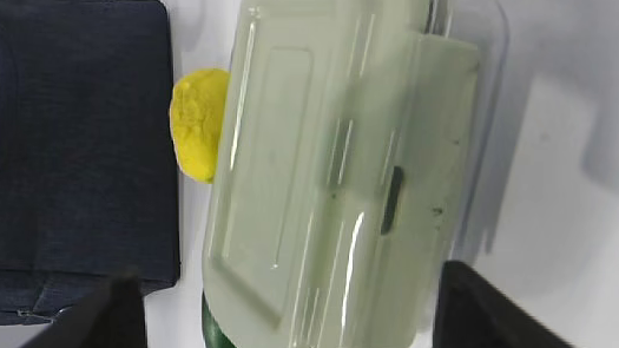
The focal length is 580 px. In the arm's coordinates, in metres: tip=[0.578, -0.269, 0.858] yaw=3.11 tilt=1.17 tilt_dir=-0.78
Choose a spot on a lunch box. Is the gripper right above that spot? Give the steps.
Lunch box: pixel (336, 156)
Where the gripper would land: (542, 307)
Offset right in the picture ≈ -0.012 m
Offset up in the picture ≈ 0.039 m
Picture right, in the arm's axes = (cos(yaw), sin(yaw)) = (cos(3.11), sin(3.11)) = (-1.000, 0.032)
Picture up, in the arm's axes = (-sin(yaw), cos(yaw)) = (-0.032, -1.000)
Move = offset right × picture right + offset up × picture up = -0.012 × (-1.000, 0.032) + 0.039 × (-0.032, -1.000) = (0.011, -0.039) m
Goal = tip + move = (0.578, -0.269) + (0.011, -0.039) = (0.589, -0.308) m
Distance to move = √(0.011² + (-0.039)²) = 0.041 m
Lined up (within 0.02 m)? 0.041 ≥ 0.02, so no
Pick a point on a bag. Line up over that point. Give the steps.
Bag: pixel (43, 132)
Where the gripper would land: (542, 307)
Offset right in the picture ≈ -0.274 m
Offset up in the picture ≈ 0.117 m
Picture right, in the arm's axes = (cos(yaw), sin(yaw)) = (cos(3.11), sin(3.11)) = (-1.000, 0.032)
Picture up, in the arm's axes = (-sin(yaw), cos(yaw)) = (-0.032, -1.000)
Move = offset right × picture right + offset up × picture up = -0.274 × (-1.000, 0.032) + 0.117 × (-0.032, -1.000) = (0.270, -0.126) m
Goal = tip + move = (0.578, -0.269) + (0.270, -0.126) = (0.848, -0.395) m
Distance to move = √(0.270² + (-0.126)²) = 0.298 m
Already lined up (within 0.02 m)? 0.298 ≥ 0.02, so no
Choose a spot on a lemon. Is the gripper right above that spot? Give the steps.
Lemon: pixel (197, 124)
Where the gripper would land: (542, 307)
Offset right in the picture ≈ -0.163 m
Offset up in the picture ≈ 0.099 m
Picture right, in the arm's axes = (cos(yaw), sin(yaw)) = (cos(3.11), sin(3.11)) = (-1.000, 0.032)
Picture up, in the arm's axes = (-sin(yaw), cos(yaw)) = (-0.032, -1.000)
Move = offset right × picture right + offset up × picture up = -0.163 × (-1.000, 0.032) + 0.099 × (-0.032, -1.000) = (0.160, -0.104) m
Goal = tip + move = (0.578, -0.269) + (0.160, -0.104) = (0.738, -0.373) m
Distance to move = √(0.160² + (-0.104)²) = 0.191 m
Lined up (within 0.02 m)? 0.191 ≥ 0.02, so no
